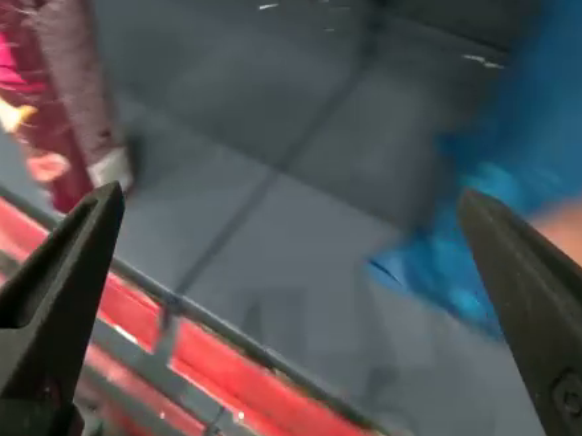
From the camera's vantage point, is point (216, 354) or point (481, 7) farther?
point (481, 7)

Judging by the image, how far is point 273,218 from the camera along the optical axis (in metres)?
0.31

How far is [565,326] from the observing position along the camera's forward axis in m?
0.08

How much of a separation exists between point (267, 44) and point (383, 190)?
0.20 metres

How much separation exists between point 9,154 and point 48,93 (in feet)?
0.47

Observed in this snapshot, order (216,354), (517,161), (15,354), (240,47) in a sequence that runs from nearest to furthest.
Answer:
(15,354) < (517,161) < (216,354) < (240,47)

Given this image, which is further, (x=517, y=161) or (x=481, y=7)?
(x=481, y=7)

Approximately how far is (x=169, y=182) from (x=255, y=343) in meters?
0.14

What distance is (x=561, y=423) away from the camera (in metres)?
0.08

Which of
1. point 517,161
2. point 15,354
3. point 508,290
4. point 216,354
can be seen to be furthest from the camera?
point 216,354

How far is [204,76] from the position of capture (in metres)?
0.39

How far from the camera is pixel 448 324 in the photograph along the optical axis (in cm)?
27.5

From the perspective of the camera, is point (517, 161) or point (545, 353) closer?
point (545, 353)

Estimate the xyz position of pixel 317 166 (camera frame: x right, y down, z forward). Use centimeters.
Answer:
(2.0, -4.1, 34.4)

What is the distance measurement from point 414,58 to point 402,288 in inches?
8.71

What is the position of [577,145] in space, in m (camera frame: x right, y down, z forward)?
(0.122, -0.031, 0.191)

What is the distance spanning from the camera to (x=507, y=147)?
0.696ft

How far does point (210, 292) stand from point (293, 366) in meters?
0.07

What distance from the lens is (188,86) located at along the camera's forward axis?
0.38 metres

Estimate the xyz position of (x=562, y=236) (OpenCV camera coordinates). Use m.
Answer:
(0.123, 0.008, 0.205)

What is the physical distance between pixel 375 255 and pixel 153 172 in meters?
0.17

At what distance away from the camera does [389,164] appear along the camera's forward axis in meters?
0.35

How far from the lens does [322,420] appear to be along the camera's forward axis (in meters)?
0.24
